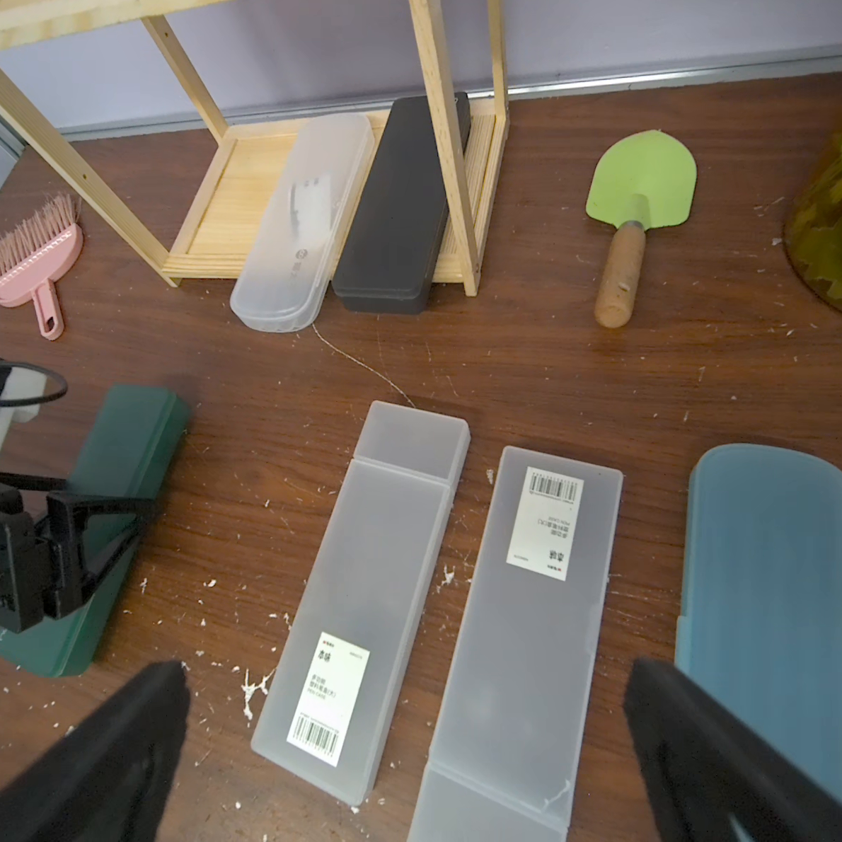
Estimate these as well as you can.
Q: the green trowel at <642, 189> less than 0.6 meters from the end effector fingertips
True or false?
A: true
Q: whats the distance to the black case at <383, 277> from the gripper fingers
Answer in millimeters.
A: about 301 millimeters
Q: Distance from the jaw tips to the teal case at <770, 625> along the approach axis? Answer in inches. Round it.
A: about 4 inches
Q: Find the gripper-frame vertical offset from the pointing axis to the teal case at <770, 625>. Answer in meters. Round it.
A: down 0.10 meters
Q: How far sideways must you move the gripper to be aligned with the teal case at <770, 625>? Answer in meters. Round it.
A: right 0.19 meters
